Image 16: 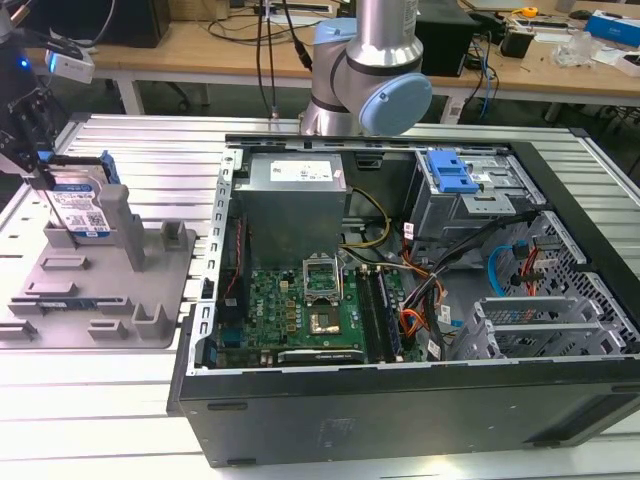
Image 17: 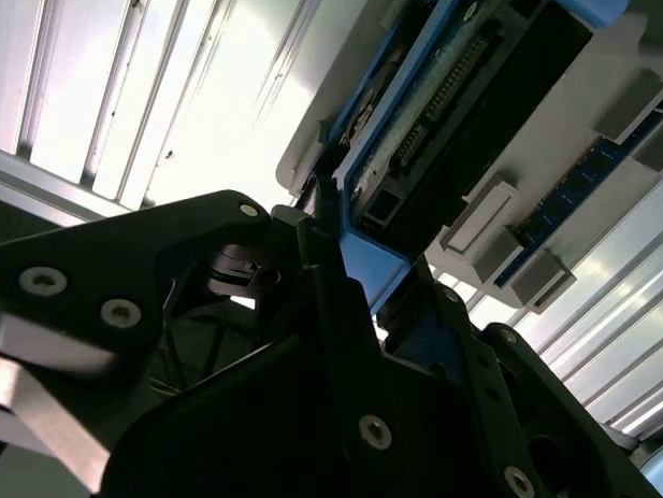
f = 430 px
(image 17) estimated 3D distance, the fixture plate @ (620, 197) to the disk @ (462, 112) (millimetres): 234
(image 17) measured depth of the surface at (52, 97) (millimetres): 250
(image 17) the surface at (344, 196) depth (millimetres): 126
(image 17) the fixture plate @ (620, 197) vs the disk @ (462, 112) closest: disk
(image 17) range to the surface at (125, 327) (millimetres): 64
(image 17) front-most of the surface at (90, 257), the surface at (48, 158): surface at (90, 257)
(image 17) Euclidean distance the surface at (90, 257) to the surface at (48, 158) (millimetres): 248
